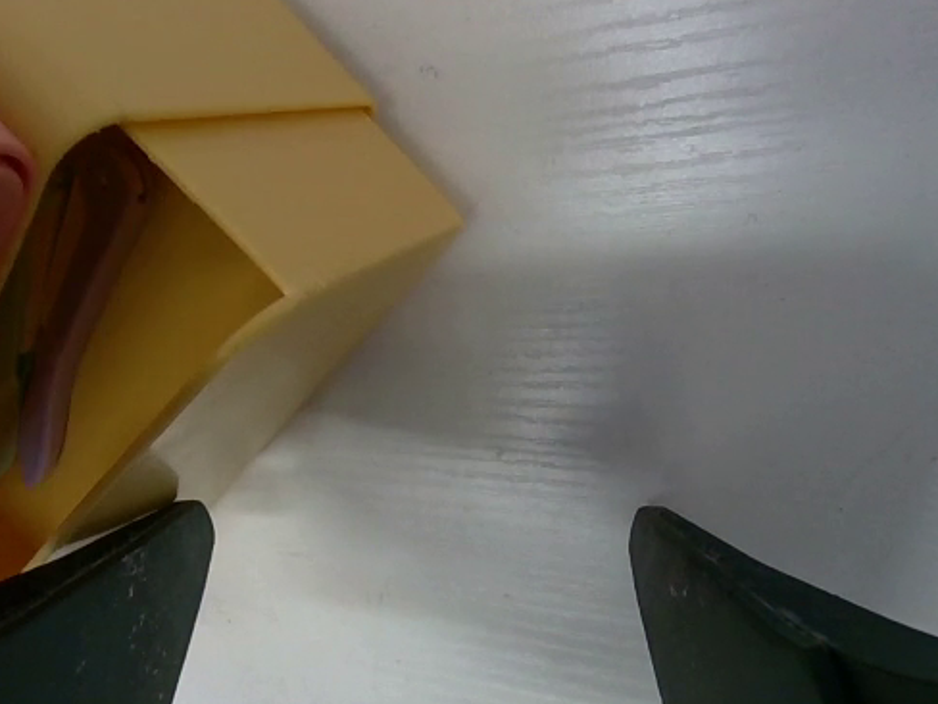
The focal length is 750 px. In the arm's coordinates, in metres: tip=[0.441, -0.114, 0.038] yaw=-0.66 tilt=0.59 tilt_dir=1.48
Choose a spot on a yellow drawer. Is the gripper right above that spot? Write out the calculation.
Yellow drawer: pixel (254, 143)
Spot straight below the gripper: (448, 484)
Gap right in the image ≈ -0.012 m
Gap up in the image ≈ 0.071 m
Image right, in the arm's axes = (cos(yaw), sin(yaw)) = (cos(-0.66), sin(-0.66)) = (0.790, -0.613)
Image up, in the arm's axes = (-sin(yaw), cos(yaw)) = (0.613, 0.790)
Move = gap right × image right + gap up × image up = -0.012 × (0.790, -0.613) + 0.071 × (0.613, 0.790) = (0.034, 0.063) m
Target = tip + move = (0.441, -0.114) + (0.034, 0.063) = (0.475, -0.051) m
Distance to move = √(0.034² + 0.063²) = 0.072 m
Lined up (within 0.02 m)? 0.072 ≥ 0.02, so no
